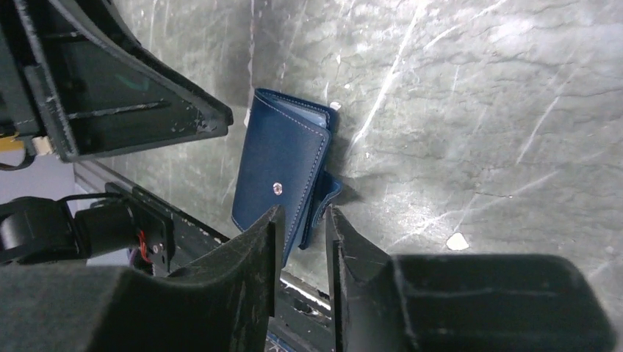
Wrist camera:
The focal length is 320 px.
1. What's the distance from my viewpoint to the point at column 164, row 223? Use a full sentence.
The point at column 164, row 223 sits 37.1 centimetres from the camera.
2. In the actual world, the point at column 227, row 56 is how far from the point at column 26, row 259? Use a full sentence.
The distance from the point at column 227, row 56 to the point at column 26, row 259 is 28.7 centimetres.
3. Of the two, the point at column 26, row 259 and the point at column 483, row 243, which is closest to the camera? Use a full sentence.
Between the point at column 483, row 243 and the point at column 26, row 259, the nearer to the camera turns out to be the point at column 483, row 243.
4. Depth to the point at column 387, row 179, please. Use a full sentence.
The distance between the lens and the point at column 387, row 179 is 18.7 centimetres.
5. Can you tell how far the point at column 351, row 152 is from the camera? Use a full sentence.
The point at column 351, row 152 has a depth from the camera of 20.0 centimetres.
